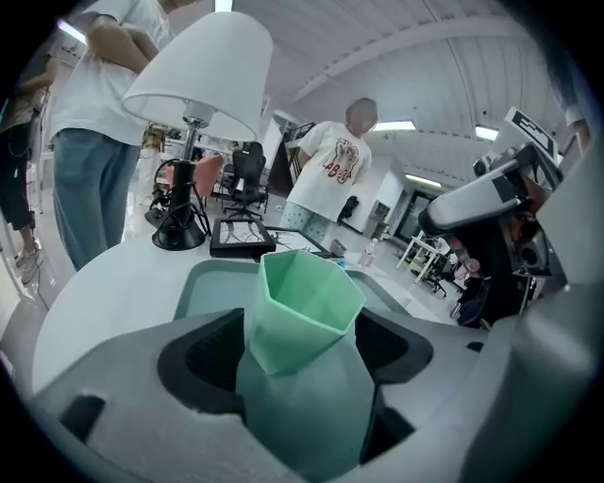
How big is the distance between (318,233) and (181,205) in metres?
0.880

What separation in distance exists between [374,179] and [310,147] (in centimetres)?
456.8

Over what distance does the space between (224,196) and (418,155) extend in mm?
4892

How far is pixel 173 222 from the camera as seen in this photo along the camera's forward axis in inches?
7.11

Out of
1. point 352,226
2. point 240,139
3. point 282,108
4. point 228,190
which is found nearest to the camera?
point 240,139

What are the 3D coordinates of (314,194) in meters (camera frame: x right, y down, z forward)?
(0.073, -0.286, 0.844)

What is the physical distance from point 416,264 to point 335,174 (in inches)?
144.68

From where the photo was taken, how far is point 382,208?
4.692 m

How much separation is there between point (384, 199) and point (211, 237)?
548.4cm

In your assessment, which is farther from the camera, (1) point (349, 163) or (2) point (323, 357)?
(1) point (349, 163)

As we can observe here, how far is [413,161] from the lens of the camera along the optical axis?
3372 millimetres

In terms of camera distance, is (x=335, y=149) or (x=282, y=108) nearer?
(x=335, y=149)

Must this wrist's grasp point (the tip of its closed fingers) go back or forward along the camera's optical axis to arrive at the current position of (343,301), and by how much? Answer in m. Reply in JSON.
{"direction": "back", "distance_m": 0.026}

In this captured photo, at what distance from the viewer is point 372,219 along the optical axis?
455.5 centimetres

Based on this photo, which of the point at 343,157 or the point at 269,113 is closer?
the point at 343,157

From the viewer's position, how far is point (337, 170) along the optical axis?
0.795m

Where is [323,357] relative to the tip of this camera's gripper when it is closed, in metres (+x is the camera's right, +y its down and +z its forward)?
(0.013, 0.066, 0.013)

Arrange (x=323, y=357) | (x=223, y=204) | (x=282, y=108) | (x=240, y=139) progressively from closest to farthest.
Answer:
(x=323, y=357), (x=240, y=139), (x=223, y=204), (x=282, y=108)

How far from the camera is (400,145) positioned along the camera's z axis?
115.91 inches

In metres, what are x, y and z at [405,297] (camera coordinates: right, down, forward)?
(0.566, 0.311, 0.661)

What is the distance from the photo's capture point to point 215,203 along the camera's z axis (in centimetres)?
245.0

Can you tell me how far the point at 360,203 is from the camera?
15.690 feet

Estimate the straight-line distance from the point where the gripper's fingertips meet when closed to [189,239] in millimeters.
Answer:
227

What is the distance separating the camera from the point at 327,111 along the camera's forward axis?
2.724 meters

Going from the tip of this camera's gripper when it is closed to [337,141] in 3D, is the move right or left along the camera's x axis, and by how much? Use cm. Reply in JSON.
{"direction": "right", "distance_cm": 19.3}

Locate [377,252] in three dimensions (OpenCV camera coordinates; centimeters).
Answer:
(195.8, 28.3, 346.6)

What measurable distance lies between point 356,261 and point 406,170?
5320 millimetres
